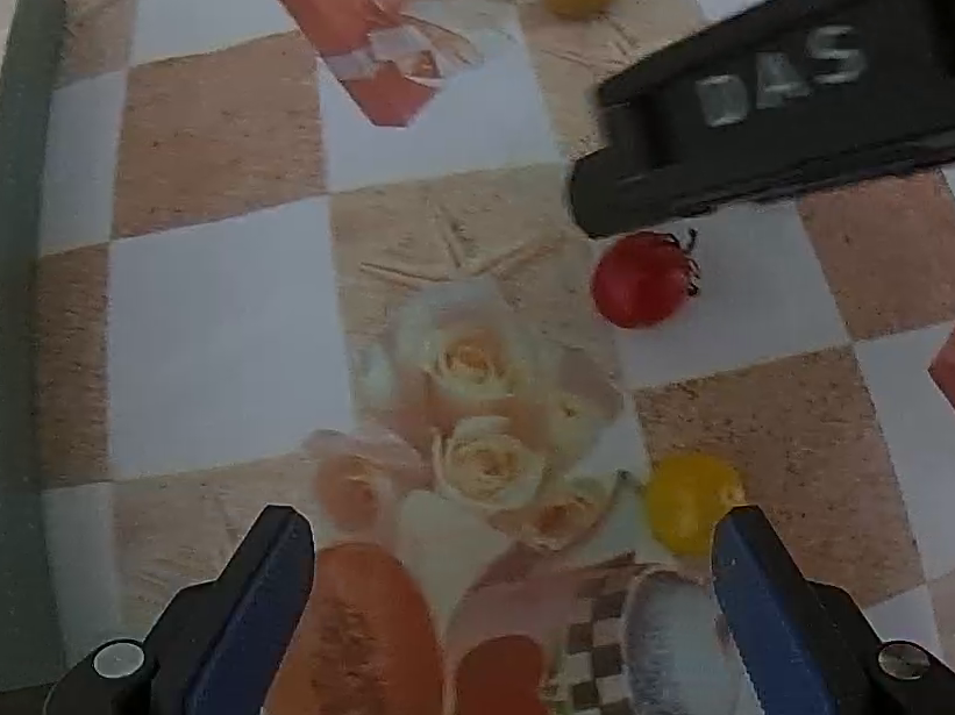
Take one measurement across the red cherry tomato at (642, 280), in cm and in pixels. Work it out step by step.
Real size ≈ 2.5 cm
Edge pixels: (592, 280), (697, 280)
Apparent size = 697 − 592 = 105 px
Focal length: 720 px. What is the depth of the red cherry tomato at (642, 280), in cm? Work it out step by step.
Distance = focal length × real size ÷ apparent size = 720 × 2.5 ÷ 105 = 17.1 cm
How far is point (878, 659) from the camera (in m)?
0.071
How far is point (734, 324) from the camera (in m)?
0.174
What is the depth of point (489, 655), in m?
0.140
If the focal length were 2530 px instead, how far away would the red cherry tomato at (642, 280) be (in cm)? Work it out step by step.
Distance = focal length × real size ÷ apparent size = 2530 × 2.5 ÷ 105 = 60.2 cm
